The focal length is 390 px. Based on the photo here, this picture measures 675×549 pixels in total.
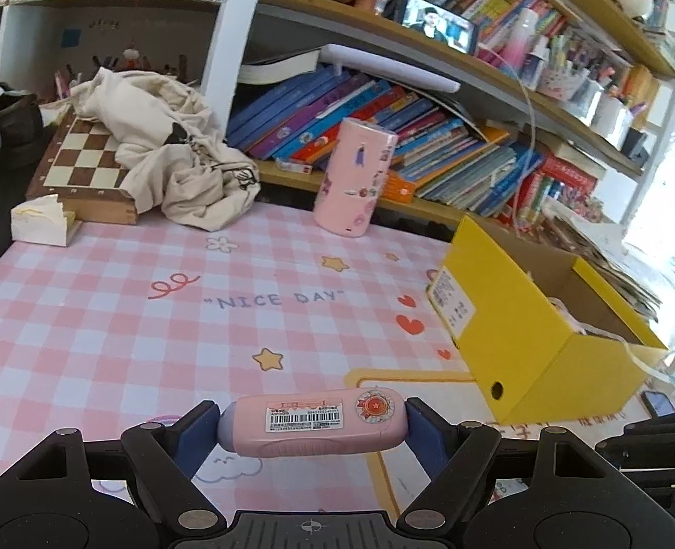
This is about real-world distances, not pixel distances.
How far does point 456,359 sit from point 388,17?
1.784ft

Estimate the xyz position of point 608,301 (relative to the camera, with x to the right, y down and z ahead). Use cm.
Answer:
(38.7, 2.8, 45.3)

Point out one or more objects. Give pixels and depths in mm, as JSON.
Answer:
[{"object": "pink cylinder tin", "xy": [356, 177], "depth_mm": 532}, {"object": "chessboard", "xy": [79, 162], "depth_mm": 390}, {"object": "open yellow box", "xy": [520, 328], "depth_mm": 333}, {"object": "pink correction-tape case", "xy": [312, 423], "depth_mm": 125}, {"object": "tissue pack", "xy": [42, 222], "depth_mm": 332}, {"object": "pink checked mat", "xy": [105, 318], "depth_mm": 291}]

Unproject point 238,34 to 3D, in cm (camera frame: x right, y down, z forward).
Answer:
(-13.0, -33.7, 45.2)

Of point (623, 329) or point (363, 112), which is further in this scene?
point (363, 112)

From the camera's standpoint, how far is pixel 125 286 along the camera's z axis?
1.090 ft

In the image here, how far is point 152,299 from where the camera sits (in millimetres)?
332

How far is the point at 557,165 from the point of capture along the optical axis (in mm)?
780

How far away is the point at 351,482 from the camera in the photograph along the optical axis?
0.783 feet

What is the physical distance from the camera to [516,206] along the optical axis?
81.3 centimetres

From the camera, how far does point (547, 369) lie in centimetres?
29.1

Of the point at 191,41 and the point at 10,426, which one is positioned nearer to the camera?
the point at 10,426

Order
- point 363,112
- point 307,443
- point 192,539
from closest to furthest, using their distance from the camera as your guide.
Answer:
point 192,539, point 307,443, point 363,112

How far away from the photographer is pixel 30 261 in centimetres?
31.4

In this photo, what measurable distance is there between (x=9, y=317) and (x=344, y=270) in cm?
38.1

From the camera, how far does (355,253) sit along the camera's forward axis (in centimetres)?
53.7

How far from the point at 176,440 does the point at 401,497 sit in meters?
0.202

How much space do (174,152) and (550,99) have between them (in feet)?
2.251
